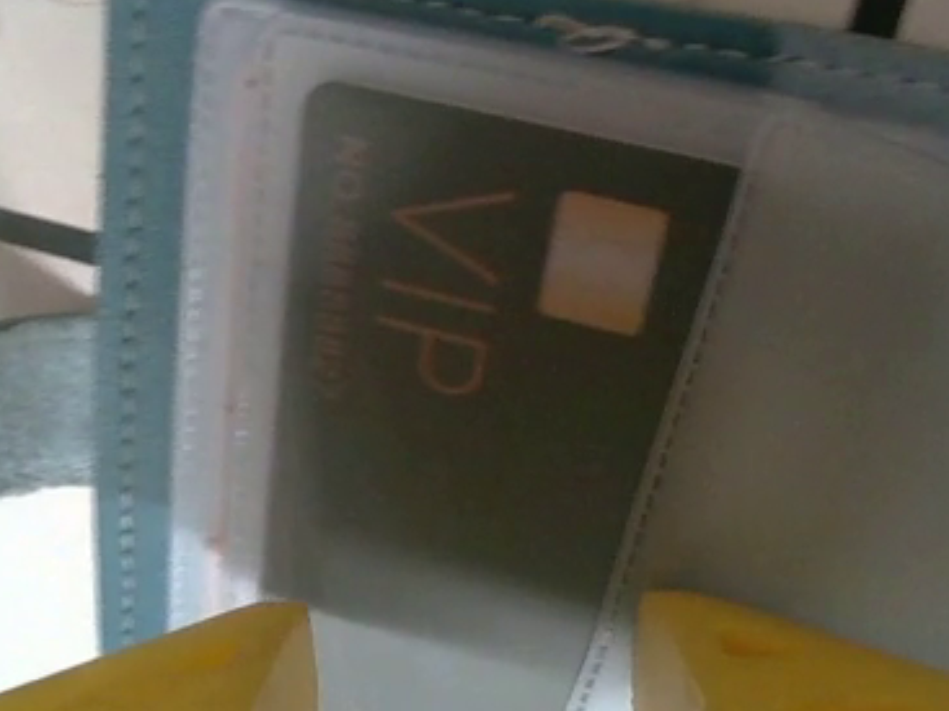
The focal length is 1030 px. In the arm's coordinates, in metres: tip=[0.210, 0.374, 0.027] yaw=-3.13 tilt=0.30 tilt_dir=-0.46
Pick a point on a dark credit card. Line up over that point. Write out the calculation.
Dark credit card: at (453, 371)
Going straight down, the gripper lands at: (488, 618)
Gap right in the image: about -0.003 m
Gap up in the image: about 0.026 m
Image right, in the arm's axes = (cos(yaw), sin(yaw)) = (cos(-3.13), sin(-3.13)) = (-1.000, -0.012)
Image up, in the arm's axes = (-sin(yaw), cos(yaw)) = (0.012, -1.000)
Move = gap right * image right + gap up * image up = -0.003 * (-1.000, -0.012) + 0.026 * (0.012, -1.000) = (0.003, -0.026) m
Goal = tip + move = (0.210, 0.374) + (0.003, -0.026) = (0.213, 0.348) m
Distance to move = sqrt(0.003^2 + (-0.026)^2) = 0.026 m
Lined up before the move (within 0.02 m)? 0.026 >= 0.02, so no
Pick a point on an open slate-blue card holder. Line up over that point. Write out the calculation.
Open slate-blue card holder: at (143, 164)
Going straight down, the gripper lands at: (488, 618)
Gap right in the image: about -0.034 m
Gap up in the image: about 0.042 m
Image right, in the arm's axes = (cos(yaw), sin(yaw)) = (cos(-3.13), sin(-3.13)) = (-1.000, -0.012)
Image up, in the arm's axes = (-sin(yaw), cos(yaw)) = (0.012, -1.000)
Move = gap right * image right + gap up * image up = -0.034 * (-1.000, -0.012) + 0.042 * (0.012, -1.000) = (0.035, -0.042) m
Goal = tip + move = (0.210, 0.374) + (0.035, -0.042) = (0.245, 0.332) m
Distance to move = sqrt(0.035^2 + (-0.042)^2) = 0.055 m
Lined up before the move (within 0.02 m)? 0.055 >= 0.02, so no
